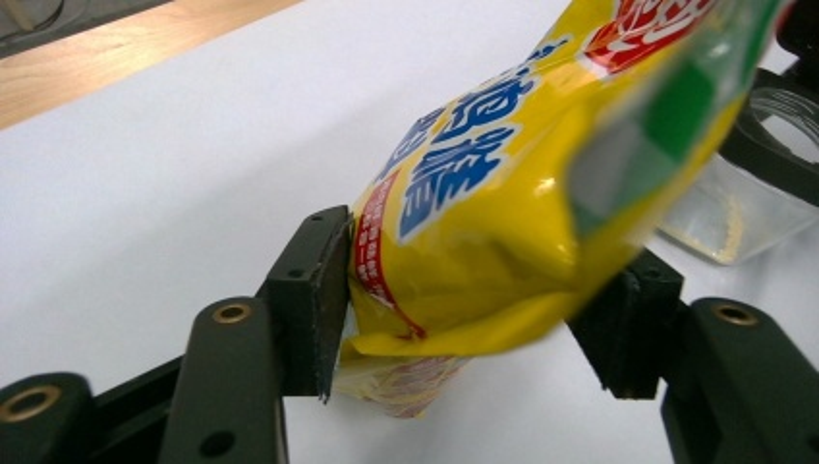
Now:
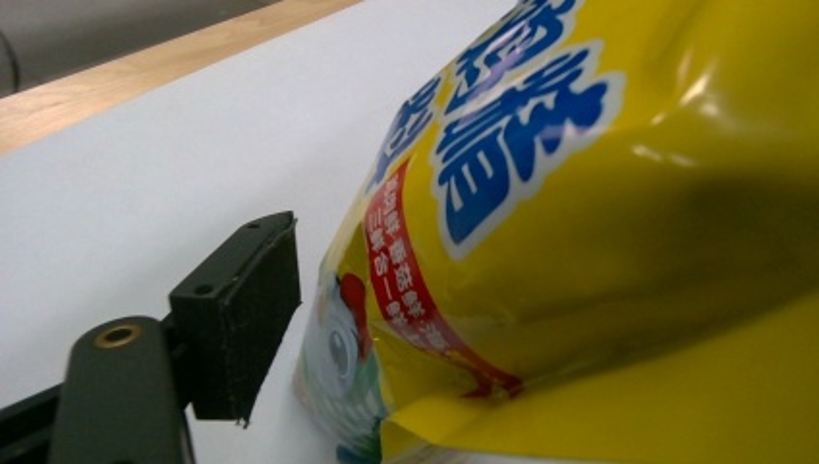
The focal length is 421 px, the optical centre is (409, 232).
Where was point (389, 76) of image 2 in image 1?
[428, 47]
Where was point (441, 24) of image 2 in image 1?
out of view
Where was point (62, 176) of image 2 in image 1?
[127, 124]
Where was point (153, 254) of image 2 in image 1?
[202, 206]
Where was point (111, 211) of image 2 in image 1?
[167, 162]
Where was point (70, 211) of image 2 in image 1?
[134, 159]
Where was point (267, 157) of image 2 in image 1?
[305, 123]
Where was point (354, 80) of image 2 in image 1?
[394, 48]
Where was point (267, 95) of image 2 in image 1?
[310, 58]
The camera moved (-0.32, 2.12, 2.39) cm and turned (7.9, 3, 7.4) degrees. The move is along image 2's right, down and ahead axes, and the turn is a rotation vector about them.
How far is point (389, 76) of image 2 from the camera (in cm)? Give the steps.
In image 1: (428, 47)
Lens distortion: small
Corrected for the turn = (428, 47) rotated by (-7.9, -3, -7.4) degrees = (386, 113)
Parallax in y = 113 - 76 = 37 px
Pixels from centre = 113 - 232 = -119 px
Depth = (focal length * move down - pixels from centre * move ahead) / parallax = (421 * 2.12 - (-119) * 2.39) / 37 = (892.52 - (-284.41)) / 37 = 1176.93 / 37 = 31.8 cm
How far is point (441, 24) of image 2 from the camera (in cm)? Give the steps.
In image 1: out of view, so can't triangulate
Depth by eye ~ 39.4 cm
